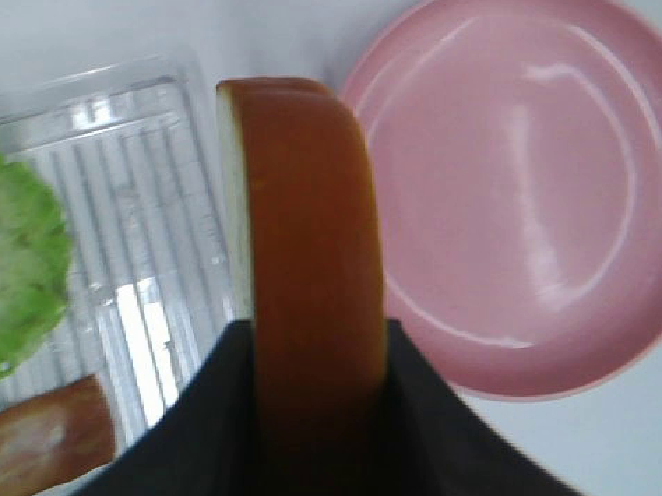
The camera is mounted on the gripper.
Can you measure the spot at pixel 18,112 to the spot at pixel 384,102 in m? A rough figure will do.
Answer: 0.19m
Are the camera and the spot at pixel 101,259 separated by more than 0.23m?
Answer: yes
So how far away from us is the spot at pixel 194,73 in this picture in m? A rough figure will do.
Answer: 0.35m
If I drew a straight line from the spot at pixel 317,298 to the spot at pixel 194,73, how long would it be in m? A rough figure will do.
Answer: 0.28m
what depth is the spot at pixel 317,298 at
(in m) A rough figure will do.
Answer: 0.09m
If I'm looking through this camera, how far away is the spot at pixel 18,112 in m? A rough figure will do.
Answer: 0.34m
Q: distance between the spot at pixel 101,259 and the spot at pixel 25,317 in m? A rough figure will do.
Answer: 0.04m
